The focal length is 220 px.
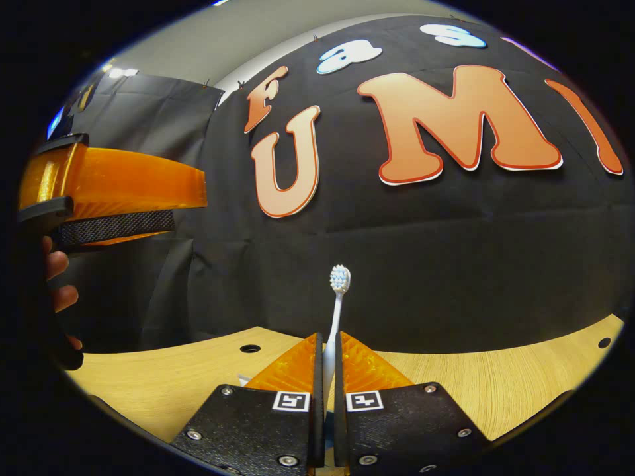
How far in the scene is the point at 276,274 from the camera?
52.9 centimetres

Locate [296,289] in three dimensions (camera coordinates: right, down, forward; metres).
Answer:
(-0.051, 0.141, 0.499)

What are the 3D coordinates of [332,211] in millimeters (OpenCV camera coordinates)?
(31, -64, 444)

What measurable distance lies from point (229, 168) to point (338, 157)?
0.422 meters

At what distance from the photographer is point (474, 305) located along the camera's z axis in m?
0.281

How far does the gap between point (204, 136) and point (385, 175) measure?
0.862 meters

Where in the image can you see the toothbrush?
(335, 317)

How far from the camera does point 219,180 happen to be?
66.5 cm

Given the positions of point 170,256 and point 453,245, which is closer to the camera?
point 453,245

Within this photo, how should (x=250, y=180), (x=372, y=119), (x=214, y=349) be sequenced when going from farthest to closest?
(x=250, y=180)
(x=214, y=349)
(x=372, y=119)

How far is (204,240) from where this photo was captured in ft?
2.162

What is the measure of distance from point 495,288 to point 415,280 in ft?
0.512

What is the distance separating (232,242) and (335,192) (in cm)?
36.5

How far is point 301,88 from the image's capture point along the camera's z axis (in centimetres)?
49.1

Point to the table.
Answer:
(495, 383)

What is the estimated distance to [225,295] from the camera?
60.0 cm

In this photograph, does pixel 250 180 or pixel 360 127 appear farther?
pixel 250 180

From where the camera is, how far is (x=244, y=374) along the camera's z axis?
33.0 centimetres

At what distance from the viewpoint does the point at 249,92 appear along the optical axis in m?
0.676
